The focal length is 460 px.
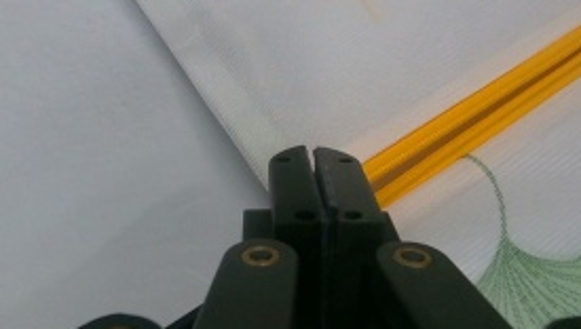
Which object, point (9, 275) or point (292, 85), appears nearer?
point (9, 275)

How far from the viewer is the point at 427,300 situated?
0.064 meters

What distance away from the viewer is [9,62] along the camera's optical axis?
5.66 inches

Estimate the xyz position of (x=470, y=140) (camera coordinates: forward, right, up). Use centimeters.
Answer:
(14.6, 5.6, 0.7)

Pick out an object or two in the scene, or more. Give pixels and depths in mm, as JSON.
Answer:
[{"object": "orange zip", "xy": [508, 81], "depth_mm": 157}]

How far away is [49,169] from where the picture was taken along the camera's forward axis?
131 millimetres

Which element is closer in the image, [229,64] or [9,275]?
[9,275]

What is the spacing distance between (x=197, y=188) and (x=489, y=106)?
0.097 meters

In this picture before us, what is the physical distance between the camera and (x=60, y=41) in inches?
5.81

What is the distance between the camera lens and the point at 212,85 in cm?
14.7

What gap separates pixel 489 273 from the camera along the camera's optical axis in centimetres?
12.8

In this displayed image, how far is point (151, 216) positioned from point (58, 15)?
0.077 meters

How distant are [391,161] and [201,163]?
0.187ft

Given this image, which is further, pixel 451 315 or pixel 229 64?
pixel 229 64

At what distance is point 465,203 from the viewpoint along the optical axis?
13.7 centimetres

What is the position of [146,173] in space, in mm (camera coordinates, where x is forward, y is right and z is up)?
(132, -42, -3)

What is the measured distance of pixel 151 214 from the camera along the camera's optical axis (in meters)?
0.127

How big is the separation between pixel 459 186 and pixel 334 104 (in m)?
0.046
